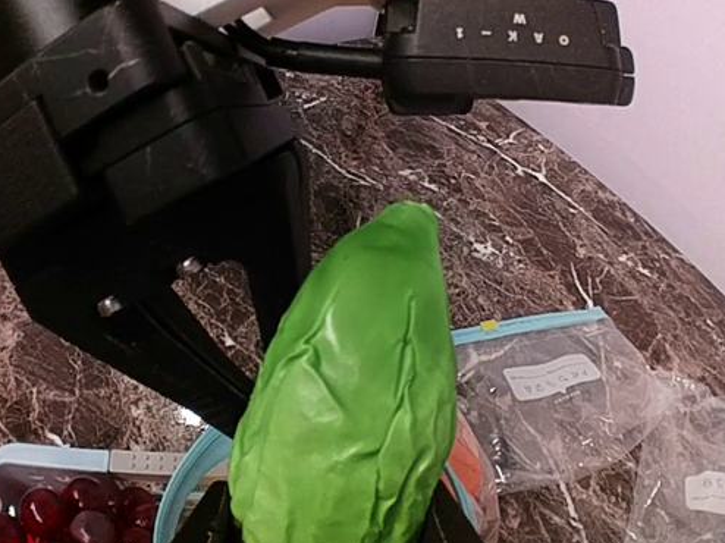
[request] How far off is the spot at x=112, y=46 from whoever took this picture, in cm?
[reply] 5.3
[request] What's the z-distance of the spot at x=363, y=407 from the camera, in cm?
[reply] 7.4
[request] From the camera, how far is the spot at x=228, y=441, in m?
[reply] 0.132
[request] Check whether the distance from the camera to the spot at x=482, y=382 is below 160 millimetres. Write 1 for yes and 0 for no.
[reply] 0
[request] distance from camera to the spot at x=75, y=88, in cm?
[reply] 5.4
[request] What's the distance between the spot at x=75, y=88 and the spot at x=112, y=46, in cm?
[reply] 0.7
